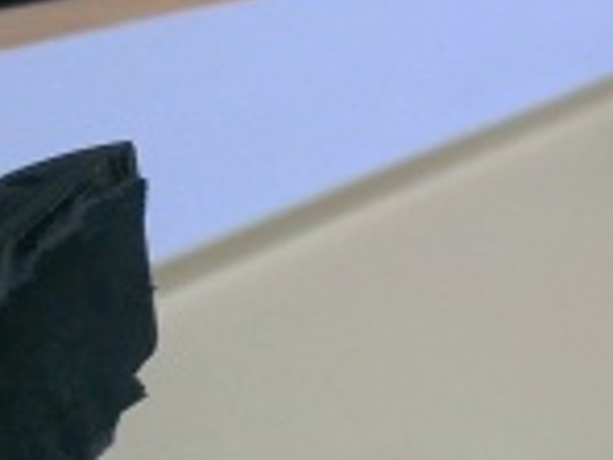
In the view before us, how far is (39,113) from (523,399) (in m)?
0.265

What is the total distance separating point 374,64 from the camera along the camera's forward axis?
49.4 cm

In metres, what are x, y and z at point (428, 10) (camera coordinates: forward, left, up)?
(0.562, -0.077, 0.140)

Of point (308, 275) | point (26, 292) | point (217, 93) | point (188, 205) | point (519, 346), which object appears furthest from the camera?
point (217, 93)

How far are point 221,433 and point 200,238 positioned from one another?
0.101 meters

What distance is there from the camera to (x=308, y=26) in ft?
1.752

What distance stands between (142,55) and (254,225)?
18.4cm

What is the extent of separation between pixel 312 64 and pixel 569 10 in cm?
19.6

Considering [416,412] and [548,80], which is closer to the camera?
[416,412]

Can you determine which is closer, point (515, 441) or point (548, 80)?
point (515, 441)

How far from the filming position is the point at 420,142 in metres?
0.425

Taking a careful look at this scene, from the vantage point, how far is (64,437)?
0.082 m

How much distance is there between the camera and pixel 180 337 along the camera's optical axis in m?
0.314

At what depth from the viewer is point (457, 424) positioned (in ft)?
0.920

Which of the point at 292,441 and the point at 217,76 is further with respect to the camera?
the point at 217,76

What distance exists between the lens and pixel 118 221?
0.288 feet

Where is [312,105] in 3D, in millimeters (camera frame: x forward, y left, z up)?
(454, -4, 62)

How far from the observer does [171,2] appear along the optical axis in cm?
60.3

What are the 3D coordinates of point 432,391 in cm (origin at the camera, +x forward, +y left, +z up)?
(29.2, -4.1, -5.2)

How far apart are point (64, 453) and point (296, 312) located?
241 mm

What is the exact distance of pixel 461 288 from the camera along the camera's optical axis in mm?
334

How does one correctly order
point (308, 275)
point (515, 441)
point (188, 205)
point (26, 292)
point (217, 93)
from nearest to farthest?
point (26, 292) < point (515, 441) < point (308, 275) < point (188, 205) < point (217, 93)

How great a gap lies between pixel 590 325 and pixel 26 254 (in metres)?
0.271
